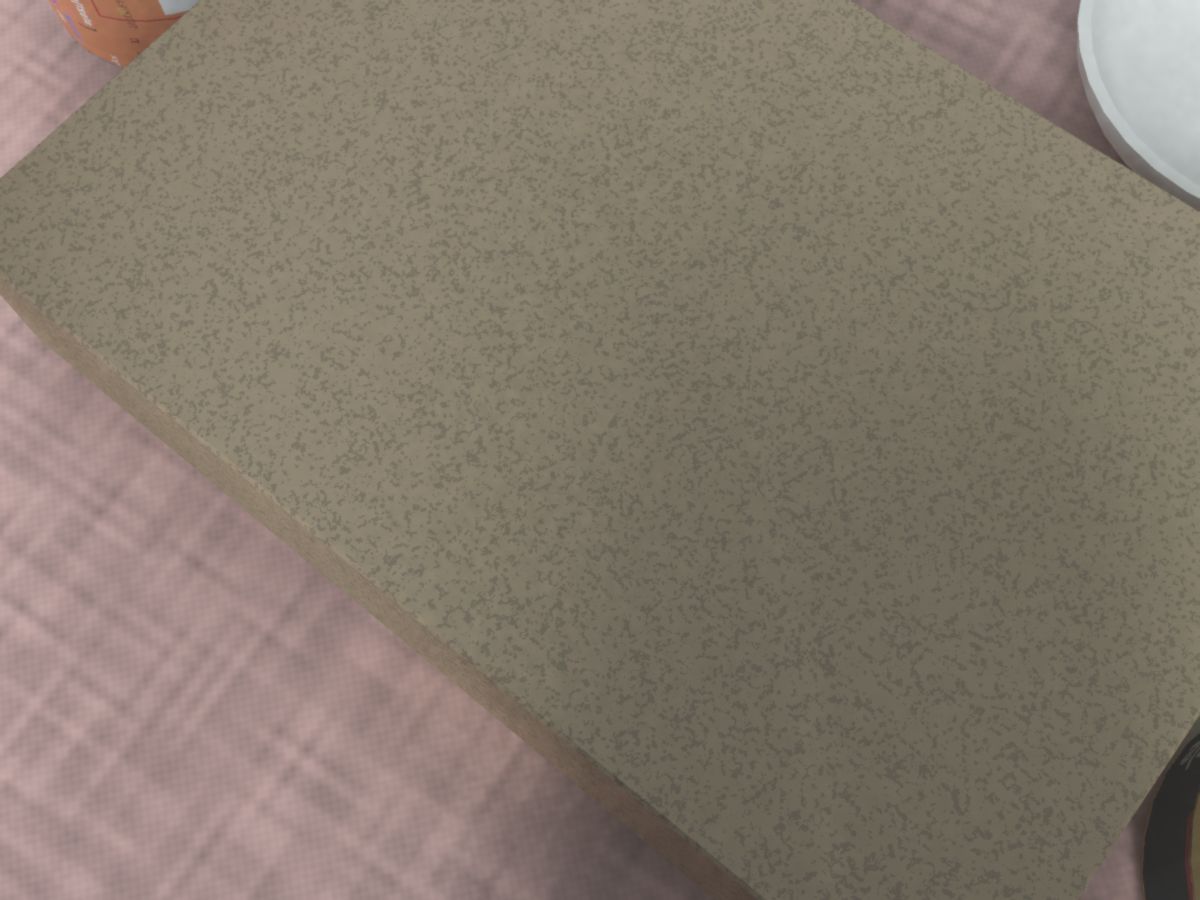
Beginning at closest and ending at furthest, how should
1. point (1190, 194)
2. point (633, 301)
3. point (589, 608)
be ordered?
point (589, 608), point (633, 301), point (1190, 194)

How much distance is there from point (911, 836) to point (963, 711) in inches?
0.94

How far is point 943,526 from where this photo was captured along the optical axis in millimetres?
258

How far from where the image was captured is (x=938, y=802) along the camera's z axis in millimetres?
239

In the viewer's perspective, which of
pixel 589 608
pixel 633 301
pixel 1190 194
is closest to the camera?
pixel 589 608

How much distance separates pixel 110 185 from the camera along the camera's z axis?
290mm

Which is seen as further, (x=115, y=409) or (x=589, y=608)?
(x=115, y=409)

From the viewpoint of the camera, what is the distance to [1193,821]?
0.845 ft

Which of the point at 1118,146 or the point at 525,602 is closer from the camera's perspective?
the point at 525,602

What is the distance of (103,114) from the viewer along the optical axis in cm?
29.6

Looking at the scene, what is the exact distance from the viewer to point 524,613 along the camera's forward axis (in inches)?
9.97

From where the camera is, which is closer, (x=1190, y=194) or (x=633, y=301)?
(x=633, y=301)

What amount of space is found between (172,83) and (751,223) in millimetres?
128

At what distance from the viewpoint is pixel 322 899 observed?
286 mm

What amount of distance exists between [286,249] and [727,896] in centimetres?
15.5

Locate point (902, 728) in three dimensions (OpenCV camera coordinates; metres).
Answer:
(0.053, 0.049, 0.244)

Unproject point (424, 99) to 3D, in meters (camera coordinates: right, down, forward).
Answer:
(-0.037, -0.075, 0.296)

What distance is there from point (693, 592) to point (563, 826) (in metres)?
0.07

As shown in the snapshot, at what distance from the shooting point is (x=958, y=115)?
29.1 centimetres

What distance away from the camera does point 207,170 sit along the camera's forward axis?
11.44 inches

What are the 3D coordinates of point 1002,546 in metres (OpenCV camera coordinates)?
(0.074, 0.018, 0.256)

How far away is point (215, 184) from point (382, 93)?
4.0 cm

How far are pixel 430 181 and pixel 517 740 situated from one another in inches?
4.71
